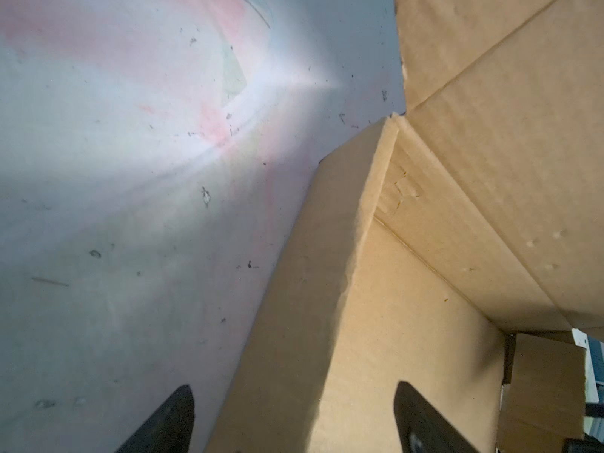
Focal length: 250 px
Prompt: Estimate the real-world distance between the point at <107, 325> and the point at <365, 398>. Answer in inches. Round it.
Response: About 6 in apart.

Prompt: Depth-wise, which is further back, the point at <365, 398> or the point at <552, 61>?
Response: The point at <365, 398> lies farther out.

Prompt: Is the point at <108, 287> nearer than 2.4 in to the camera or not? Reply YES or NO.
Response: NO

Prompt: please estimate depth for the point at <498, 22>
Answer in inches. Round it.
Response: Looks like 3 in.

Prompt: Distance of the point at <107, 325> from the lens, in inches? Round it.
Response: Maybe 4 in.

